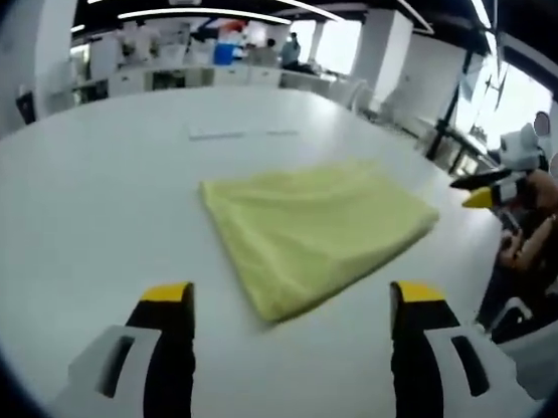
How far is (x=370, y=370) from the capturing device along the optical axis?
0.145 meters

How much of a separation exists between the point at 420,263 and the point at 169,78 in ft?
15.474

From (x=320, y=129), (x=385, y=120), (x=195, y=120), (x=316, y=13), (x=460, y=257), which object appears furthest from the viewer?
(x=316, y=13)

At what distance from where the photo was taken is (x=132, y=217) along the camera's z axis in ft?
0.770

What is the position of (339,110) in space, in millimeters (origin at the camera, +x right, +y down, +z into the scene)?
(275, -454, 882)

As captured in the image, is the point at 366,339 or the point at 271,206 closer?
the point at 366,339

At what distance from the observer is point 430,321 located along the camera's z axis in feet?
0.206

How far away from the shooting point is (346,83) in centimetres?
223.1

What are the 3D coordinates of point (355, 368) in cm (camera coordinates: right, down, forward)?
(6.7, 14.9, 14.7)

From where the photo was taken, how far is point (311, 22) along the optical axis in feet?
14.831

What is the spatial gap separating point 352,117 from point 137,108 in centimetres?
86.1

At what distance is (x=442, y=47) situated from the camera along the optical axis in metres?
2.452

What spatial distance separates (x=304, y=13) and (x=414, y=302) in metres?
7.210

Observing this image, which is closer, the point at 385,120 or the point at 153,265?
the point at 153,265

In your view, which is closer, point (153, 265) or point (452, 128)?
point (153, 265)

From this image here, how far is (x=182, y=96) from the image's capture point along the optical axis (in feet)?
2.251

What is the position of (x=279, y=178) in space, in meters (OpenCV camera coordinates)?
(0.000, -0.051, 0.353)

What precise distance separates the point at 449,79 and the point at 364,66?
1.918m

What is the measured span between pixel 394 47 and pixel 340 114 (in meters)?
4.114

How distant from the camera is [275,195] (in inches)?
12.38

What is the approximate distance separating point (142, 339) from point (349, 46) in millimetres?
5891

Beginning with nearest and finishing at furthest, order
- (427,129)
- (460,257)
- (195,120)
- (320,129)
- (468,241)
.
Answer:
(460,257) < (468,241) < (195,120) < (320,129) < (427,129)

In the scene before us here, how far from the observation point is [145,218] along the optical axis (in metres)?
0.239
